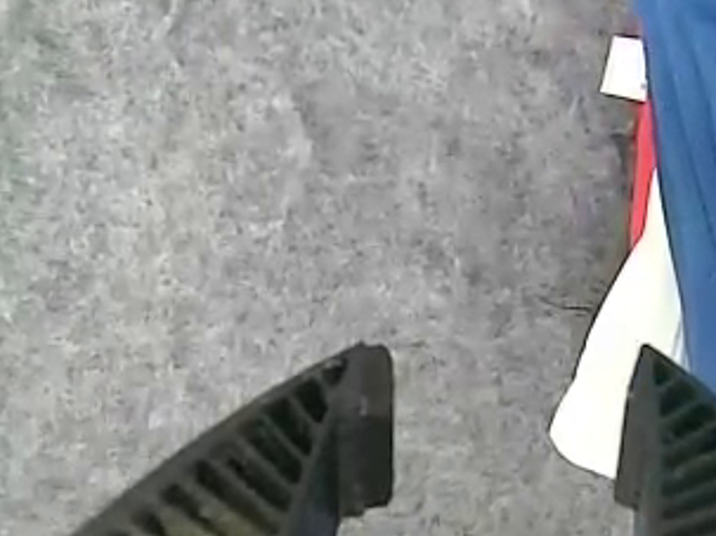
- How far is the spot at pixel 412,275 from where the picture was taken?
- About 267 millimeters.
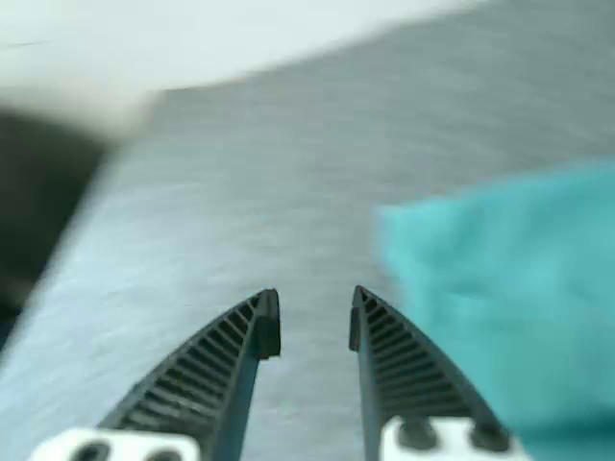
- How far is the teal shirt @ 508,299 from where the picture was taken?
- About 238 millimeters.
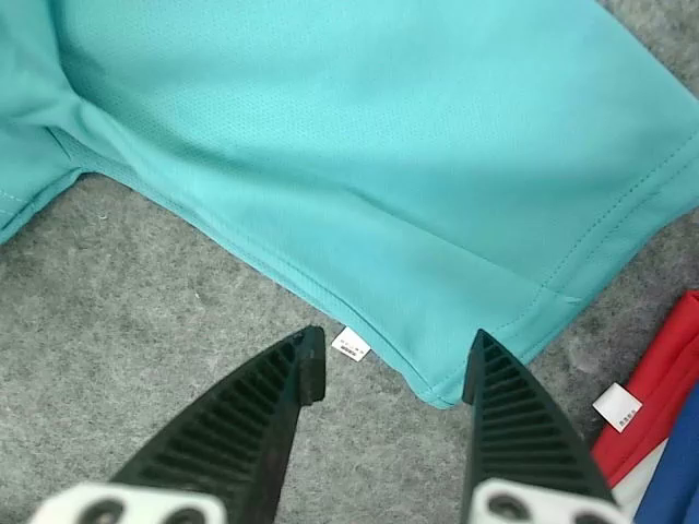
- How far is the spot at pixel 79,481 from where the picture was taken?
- About 228 millimeters.
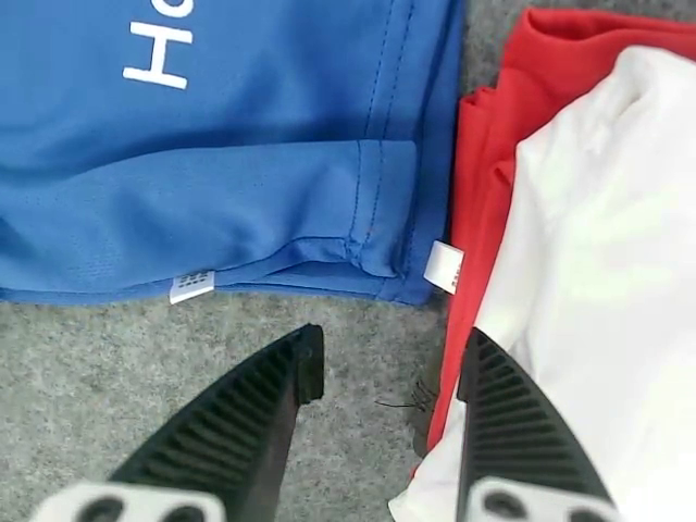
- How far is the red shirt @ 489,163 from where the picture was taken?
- About 152 millimeters.
